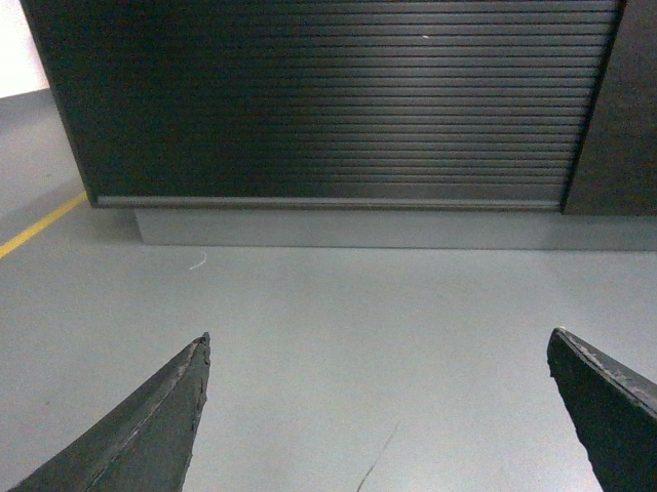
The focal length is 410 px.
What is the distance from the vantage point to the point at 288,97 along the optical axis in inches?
40.98

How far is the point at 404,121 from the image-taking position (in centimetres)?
105.8

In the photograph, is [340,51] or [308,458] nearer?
[308,458]

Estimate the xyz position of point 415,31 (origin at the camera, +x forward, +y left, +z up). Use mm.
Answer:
(953, -182, 519)

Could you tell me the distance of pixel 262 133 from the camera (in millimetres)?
1088

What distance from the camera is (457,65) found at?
98.6 cm

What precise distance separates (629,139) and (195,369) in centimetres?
124.5

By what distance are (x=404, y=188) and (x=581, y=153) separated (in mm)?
450

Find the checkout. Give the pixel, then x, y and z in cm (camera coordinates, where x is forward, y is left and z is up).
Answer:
(329,104), at (104.6, 1.9, 38.3)

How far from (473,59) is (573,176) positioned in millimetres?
404

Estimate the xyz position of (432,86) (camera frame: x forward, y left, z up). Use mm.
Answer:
(1013, -237, 414)

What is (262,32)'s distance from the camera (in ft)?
3.17

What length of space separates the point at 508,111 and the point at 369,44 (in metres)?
0.38

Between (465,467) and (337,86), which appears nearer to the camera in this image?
(465,467)

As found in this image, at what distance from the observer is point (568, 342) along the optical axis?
90 millimetres

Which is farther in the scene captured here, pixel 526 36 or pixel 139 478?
pixel 526 36

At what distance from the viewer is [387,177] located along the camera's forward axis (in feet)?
3.71

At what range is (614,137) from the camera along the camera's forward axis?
3.364 feet
